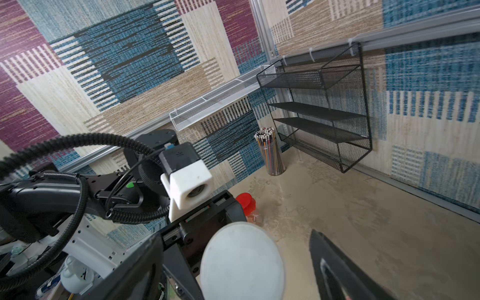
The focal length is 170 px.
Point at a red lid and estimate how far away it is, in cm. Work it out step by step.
Position in the image: (244, 198)
Edges: (241, 193), (252, 211)
Span in pixels = √((252 - 241)² + (211 - 193)²) = 21 px
Real span ≈ 6.4 cm
Distance = focal length · real span / span in pixels = 170 · 6.4 / 21 = 51.8 cm
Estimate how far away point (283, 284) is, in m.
0.099
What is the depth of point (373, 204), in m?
0.474
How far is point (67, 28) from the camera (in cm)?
50.2
